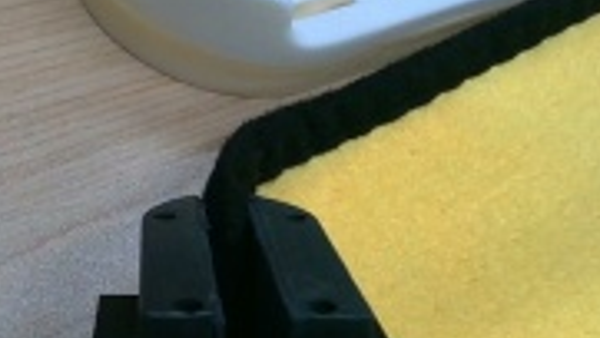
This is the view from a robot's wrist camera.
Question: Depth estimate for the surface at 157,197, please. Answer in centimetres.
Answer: 12.0 centimetres

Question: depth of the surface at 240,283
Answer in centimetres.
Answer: 9.4 centimetres

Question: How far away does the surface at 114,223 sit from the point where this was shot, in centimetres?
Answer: 11.4 centimetres

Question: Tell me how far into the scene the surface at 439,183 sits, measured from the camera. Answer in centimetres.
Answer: 13.3 centimetres

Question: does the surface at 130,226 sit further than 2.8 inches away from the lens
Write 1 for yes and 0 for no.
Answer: 1

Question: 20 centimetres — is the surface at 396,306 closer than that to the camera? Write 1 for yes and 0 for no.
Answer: 1

